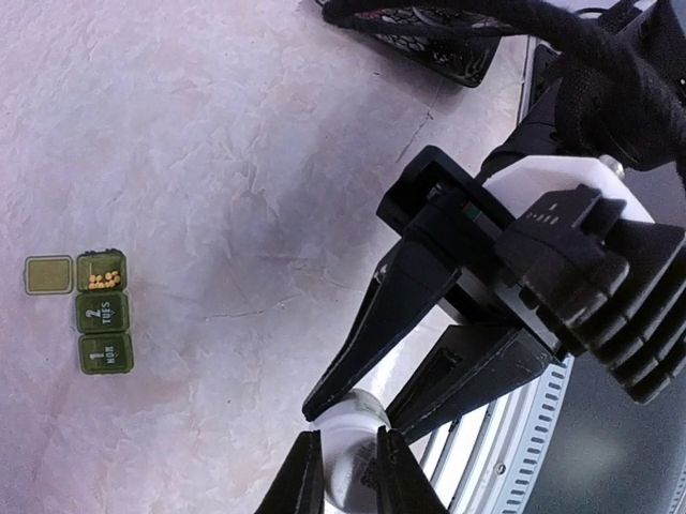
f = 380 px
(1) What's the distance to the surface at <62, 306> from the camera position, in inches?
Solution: 9 in
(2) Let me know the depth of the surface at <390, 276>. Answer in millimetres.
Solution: 121 mm
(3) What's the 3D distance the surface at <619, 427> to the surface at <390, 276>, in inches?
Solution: 16 in
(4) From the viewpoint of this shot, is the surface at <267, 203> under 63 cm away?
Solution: yes
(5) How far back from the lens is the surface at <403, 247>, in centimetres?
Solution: 12 cm
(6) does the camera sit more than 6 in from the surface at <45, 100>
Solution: yes
